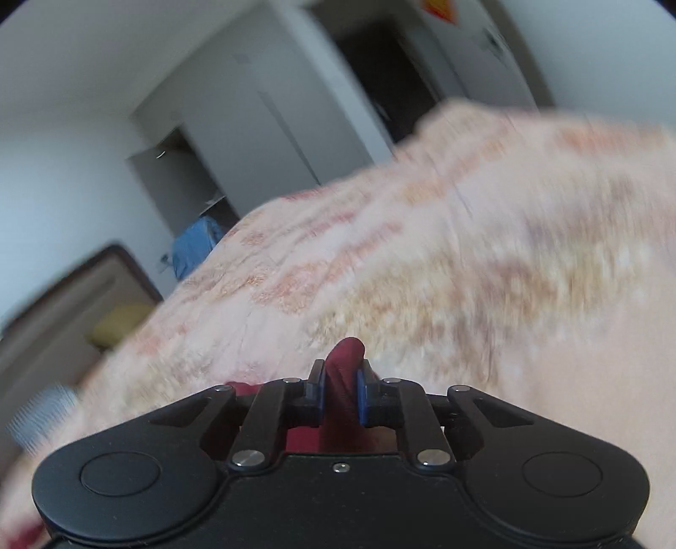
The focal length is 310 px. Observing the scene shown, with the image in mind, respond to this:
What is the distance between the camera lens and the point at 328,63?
2.055 meters

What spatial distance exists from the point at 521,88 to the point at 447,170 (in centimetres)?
156.4

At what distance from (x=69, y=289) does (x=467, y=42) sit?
297.5cm

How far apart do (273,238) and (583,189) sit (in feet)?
2.873

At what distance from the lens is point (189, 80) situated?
2192 mm

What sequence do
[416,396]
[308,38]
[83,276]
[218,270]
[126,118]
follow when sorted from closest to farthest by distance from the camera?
[416,396]
[218,270]
[83,276]
[308,38]
[126,118]

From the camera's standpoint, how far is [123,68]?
5.951 ft

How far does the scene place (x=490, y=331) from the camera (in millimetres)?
182

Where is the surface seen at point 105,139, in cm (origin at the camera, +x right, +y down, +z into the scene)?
(-218.7, -140.1, 207.1)

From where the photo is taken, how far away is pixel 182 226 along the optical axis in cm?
272.2

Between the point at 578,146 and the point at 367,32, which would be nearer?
the point at 578,146

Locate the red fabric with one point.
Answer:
[347, 353]

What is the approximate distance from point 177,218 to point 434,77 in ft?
10.477

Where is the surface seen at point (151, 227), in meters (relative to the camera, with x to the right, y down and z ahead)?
(-1.663, -0.556, 2.378)

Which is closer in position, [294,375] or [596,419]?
[596,419]

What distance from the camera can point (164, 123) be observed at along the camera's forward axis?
2.442 m

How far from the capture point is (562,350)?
5.38 inches

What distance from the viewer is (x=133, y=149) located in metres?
2.383
